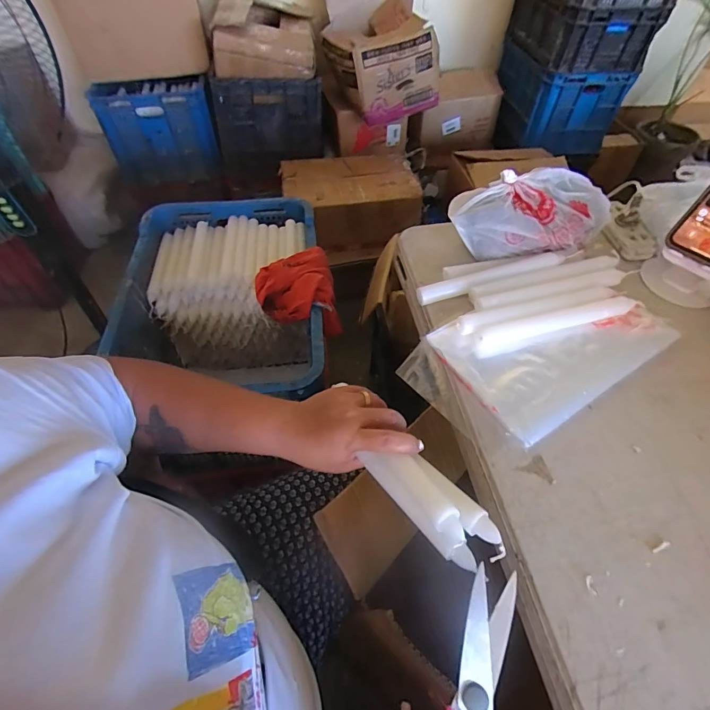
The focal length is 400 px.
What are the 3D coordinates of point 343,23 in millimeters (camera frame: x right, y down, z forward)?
(-49, -1371, 1650)

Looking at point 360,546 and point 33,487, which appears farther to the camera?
point 360,546

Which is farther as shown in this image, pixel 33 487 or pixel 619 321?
pixel 619 321

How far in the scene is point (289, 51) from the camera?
1349mm

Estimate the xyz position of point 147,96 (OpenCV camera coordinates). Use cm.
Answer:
(-67.8, -84.3, 130.2)

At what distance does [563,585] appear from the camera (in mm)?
311

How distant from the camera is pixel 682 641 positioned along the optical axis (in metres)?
0.291

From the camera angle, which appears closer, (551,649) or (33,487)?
(33,487)

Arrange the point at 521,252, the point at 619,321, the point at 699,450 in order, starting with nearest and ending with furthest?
1. the point at 699,450
2. the point at 619,321
3. the point at 521,252

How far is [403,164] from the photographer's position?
1418 mm

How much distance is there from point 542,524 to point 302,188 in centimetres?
122.2

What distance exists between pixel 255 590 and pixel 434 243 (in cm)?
47.3

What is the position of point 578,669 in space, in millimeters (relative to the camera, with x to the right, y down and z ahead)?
(158, 222, 282)

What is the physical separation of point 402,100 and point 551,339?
1.311 metres

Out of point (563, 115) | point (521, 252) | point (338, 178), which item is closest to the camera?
point (521, 252)

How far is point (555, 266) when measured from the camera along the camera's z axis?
0.510m

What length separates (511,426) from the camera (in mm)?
387

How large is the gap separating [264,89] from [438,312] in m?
1.229

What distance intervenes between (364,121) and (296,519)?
1.463 m

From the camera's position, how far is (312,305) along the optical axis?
711 millimetres

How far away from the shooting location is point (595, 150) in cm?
184.6

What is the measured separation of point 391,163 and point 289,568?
1.350 metres

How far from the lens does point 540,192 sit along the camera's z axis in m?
0.521
